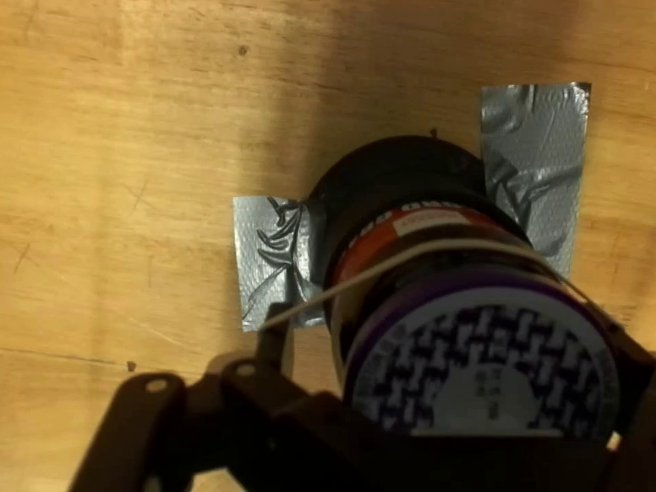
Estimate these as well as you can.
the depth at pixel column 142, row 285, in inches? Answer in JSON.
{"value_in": 9.9}
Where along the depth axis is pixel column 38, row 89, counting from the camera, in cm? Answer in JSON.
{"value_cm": 22.4}
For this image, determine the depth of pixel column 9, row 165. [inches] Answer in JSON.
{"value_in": 9.2}
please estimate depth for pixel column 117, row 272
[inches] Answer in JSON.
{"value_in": 9.8}
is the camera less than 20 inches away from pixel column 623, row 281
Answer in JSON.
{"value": true}
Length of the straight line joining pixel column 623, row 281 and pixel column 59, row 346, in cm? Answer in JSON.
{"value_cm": 28.9}
